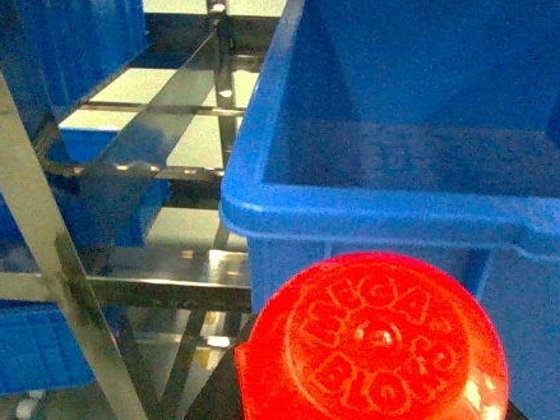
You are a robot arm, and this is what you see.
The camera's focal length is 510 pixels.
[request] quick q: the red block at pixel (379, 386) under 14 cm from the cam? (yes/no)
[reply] yes
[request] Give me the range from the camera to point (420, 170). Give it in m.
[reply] Seen from the camera, point (420, 170) lies at a depth of 0.561 m.
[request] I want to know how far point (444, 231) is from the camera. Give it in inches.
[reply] The depth of point (444, 231) is 7.1 in.
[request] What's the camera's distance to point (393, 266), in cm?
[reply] From where the picture was taken, point (393, 266) is about 7.1 cm away.
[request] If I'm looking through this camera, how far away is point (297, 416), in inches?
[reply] The depth of point (297, 416) is 2.2 in.
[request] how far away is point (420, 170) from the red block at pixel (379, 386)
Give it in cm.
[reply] A string stretched from the red block at pixel (379, 386) to point (420, 170) would measure 52.5 cm.
